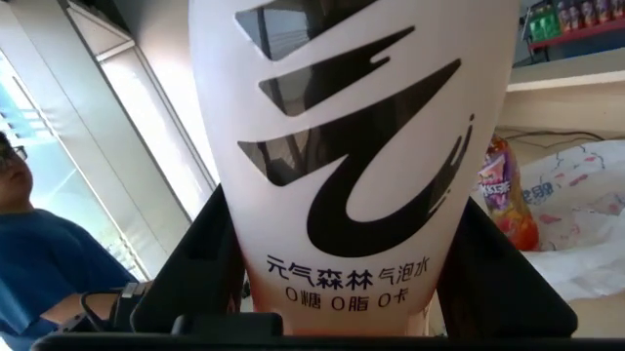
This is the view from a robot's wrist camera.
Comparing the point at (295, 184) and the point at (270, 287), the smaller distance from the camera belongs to the point at (295, 184).
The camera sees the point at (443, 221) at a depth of 7.3 centimetres.
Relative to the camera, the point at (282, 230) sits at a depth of 7.2 centimetres.
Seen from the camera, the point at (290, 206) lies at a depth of 6.8 centimetres.
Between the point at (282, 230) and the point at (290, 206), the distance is 0.7 centimetres.
